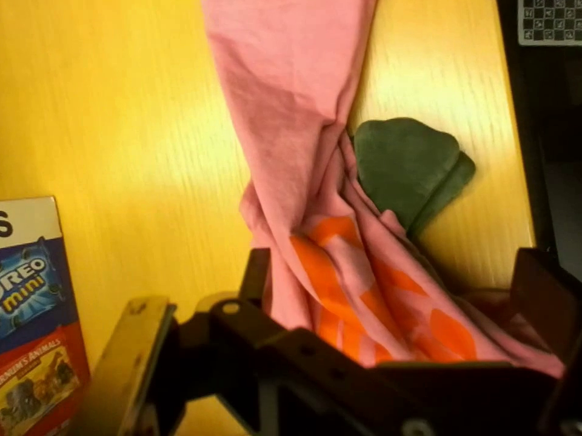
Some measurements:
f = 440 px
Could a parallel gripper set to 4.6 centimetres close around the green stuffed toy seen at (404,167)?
no
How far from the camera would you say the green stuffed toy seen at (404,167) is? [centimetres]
I'd say 29.1 centimetres.
